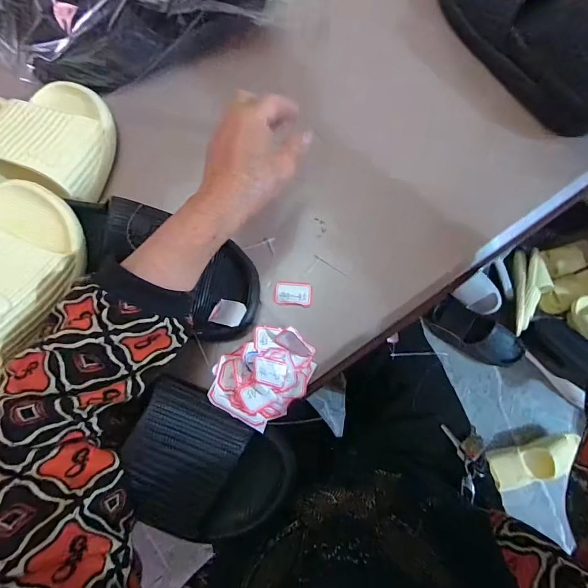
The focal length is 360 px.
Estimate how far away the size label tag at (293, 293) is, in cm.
36.6
